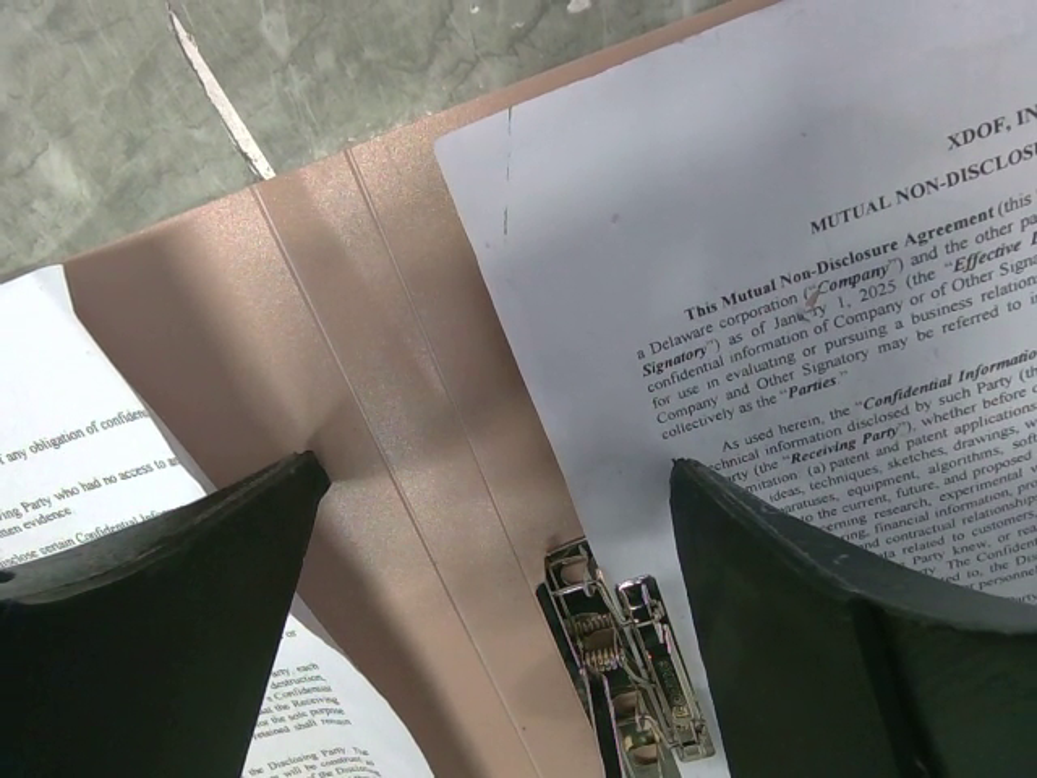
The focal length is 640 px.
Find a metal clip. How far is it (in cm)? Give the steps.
Position in the image: (624, 660)
Opposite edges: (573, 679), (675, 641)
Span in pixels = sqrt((675 - 573)**2 + (679 - 641)**2) = 109 px
True span ~ 2.9 cm
Distance from the camera = focal length * true span / span in pixels = 640 * 2.9 / 109 = 17.0 cm
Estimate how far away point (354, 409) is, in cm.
14.6
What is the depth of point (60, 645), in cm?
6.6
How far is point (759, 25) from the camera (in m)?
0.116
